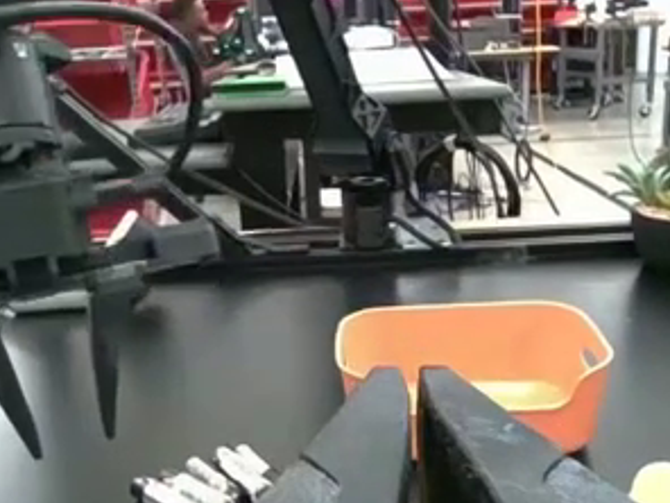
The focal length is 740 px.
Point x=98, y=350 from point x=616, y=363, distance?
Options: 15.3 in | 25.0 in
15.3 in

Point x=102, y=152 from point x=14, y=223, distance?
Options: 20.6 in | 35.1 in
20.6 in

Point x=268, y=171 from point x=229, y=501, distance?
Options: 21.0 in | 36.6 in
36.6 in

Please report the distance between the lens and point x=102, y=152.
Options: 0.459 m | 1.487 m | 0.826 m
0.826 m

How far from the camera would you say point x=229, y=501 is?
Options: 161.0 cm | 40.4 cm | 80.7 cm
40.4 cm

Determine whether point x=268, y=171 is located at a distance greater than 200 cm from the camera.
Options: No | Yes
No

